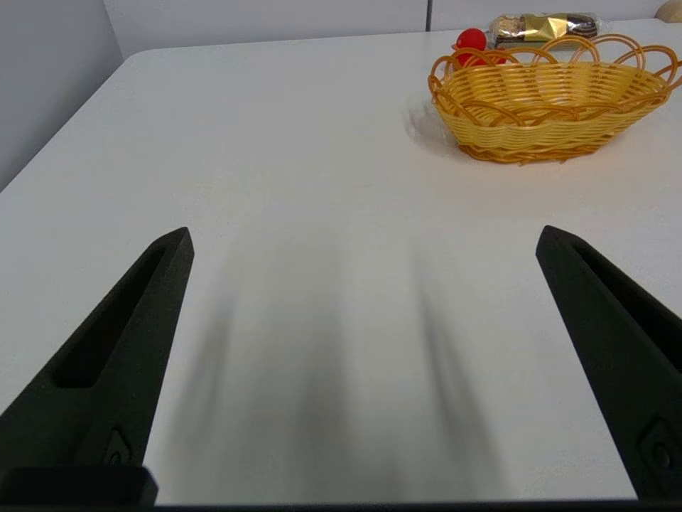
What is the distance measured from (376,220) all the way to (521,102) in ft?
0.59

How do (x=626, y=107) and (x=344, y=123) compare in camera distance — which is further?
(x=344, y=123)

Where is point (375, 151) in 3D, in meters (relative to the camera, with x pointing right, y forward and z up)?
(0.026, 0.357, 0.081)

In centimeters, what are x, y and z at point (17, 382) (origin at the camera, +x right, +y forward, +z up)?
(-15.2, 21.1, -6.0)

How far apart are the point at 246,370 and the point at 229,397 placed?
0.050 feet

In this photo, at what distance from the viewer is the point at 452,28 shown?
1.901ft

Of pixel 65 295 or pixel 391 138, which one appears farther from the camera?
pixel 391 138

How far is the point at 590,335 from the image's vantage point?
9.6 cm

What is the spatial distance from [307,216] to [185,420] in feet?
0.49

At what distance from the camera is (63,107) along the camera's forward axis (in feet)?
1.45

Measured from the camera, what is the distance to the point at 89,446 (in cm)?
6.6

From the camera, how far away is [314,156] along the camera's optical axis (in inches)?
14.00

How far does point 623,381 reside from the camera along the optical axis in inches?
3.34

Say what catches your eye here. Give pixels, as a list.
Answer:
- duck (474, 43)
- basket (550, 99)

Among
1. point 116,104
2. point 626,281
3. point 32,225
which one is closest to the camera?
point 626,281

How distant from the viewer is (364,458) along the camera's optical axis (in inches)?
6.97

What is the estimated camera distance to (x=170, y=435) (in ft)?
0.62

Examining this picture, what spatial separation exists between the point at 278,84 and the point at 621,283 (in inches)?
17.26
